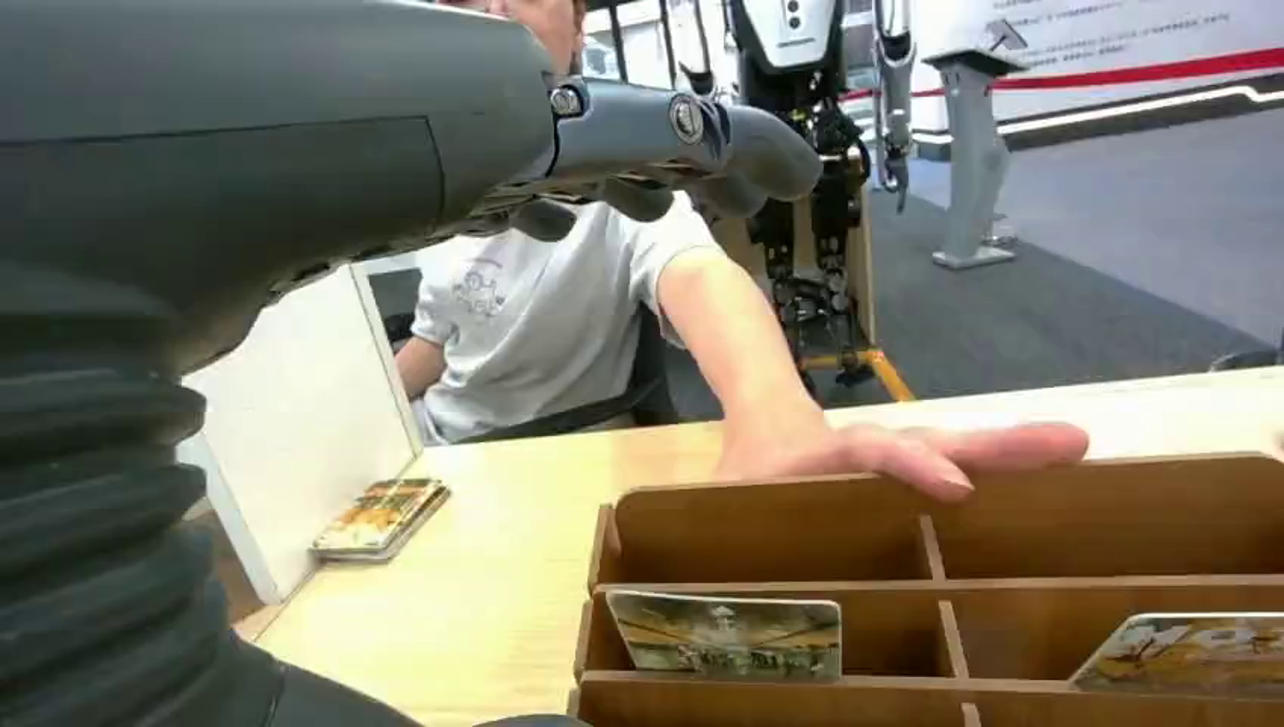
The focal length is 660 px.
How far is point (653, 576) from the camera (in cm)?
21.7
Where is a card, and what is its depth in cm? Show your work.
Pixel: (726, 633)
Endpoints: (619, 631), (841, 643)
Apparent span = √((841 − 619)² + (643 − 631)²) = 222 px
Real span ≈ 5.2 cm
Distance from the camera = focal length × real span ÷ apparent span = 660 × 5.2 ÷ 222 = 15.5 cm
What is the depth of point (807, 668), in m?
0.156
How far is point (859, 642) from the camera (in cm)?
18.0
